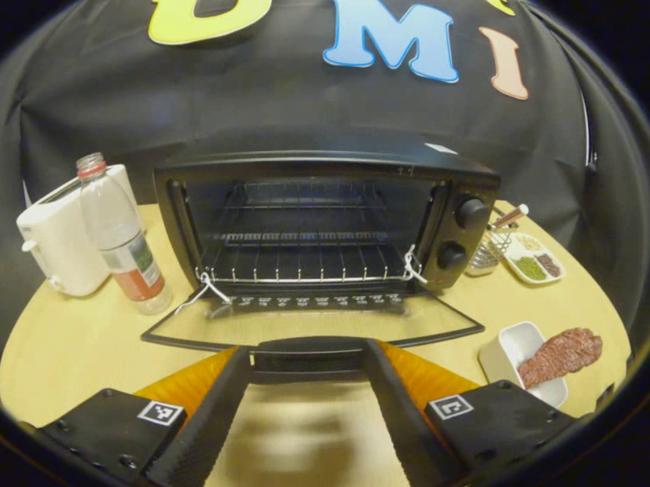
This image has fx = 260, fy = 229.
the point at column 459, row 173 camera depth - 213mm.
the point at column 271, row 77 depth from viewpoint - 403mm.
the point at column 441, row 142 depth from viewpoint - 537mm.
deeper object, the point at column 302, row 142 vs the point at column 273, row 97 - The point at column 273, row 97.
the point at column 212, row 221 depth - 302mm.
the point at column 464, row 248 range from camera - 264mm.
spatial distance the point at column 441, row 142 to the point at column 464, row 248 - 420mm.
